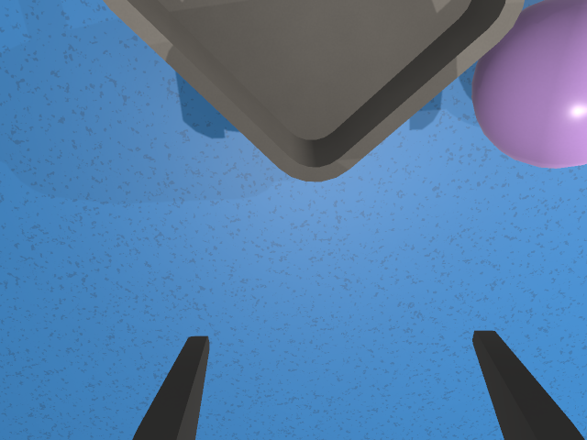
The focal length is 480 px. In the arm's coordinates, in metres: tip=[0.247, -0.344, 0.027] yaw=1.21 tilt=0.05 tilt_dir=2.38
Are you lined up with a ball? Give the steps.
Ball: pixel (537, 86)
Going straight down, the gripper lands at: (320, 192)
Error right in the picture ~ 0.074 m
Error up in the picture ~ 0.065 m
Picture right, in the arm's axes = (cos(yaw), sin(yaw)) = (cos(1.21), sin(1.21)) = (0.353, 0.936)
Picture up, in the arm's axes = (-sin(yaw), cos(yaw)) = (-0.936, 0.353)
Move = error right * picture right + error up * picture up = 0.074 * (0.353, 0.936) + 0.065 * (-0.936, 0.353) = (-0.035, 0.092) m
Target = tip + move = (0.247, -0.344) + (-0.035, 0.092) = (0.212, -0.252) m
Distance to move = sqrt((-0.035)**2 + 0.092**2) = 0.098 m
Lined up (within 0.02 m)? 0.098 >= 0.02, so no
